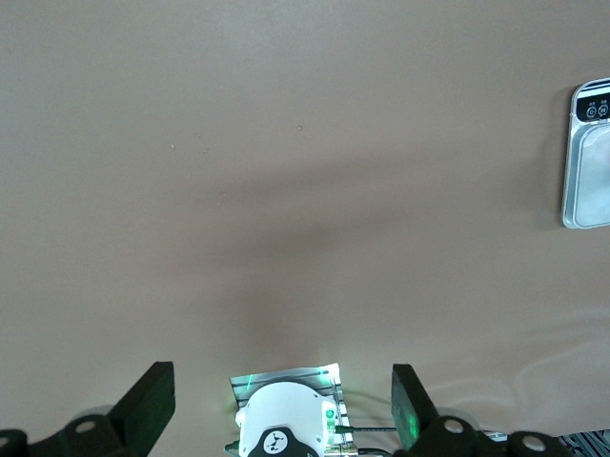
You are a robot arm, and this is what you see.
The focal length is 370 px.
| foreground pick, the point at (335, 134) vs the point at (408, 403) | The point at (408, 403) |
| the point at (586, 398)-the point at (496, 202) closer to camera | The point at (496, 202) |
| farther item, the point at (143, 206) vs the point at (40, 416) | The point at (40, 416) |
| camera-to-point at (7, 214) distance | 20.9 inches |
